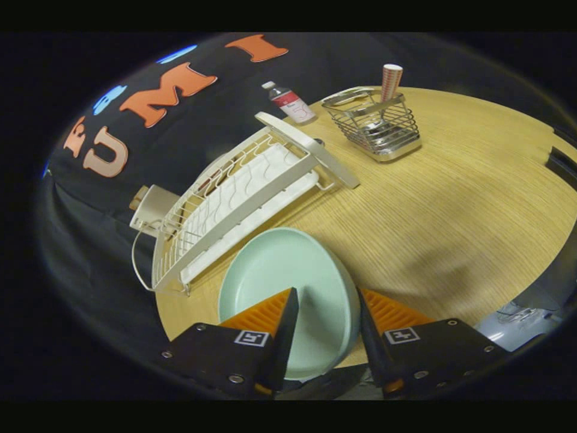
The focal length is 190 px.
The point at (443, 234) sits 4.9 inches from the camera.
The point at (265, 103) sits 24.1 inches from the camera.
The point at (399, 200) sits 7.0 inches from the camera.
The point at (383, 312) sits 3.5 inches from the camera.
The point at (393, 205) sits 7.0 inches from the camera.
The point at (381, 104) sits 6.8 inches from the camera.
